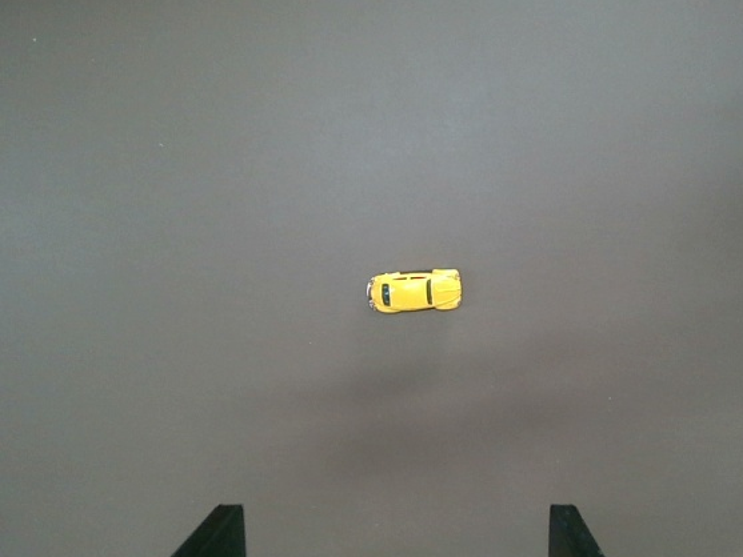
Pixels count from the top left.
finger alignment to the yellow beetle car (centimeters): left: 3 / up: 5
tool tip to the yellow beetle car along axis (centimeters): 43
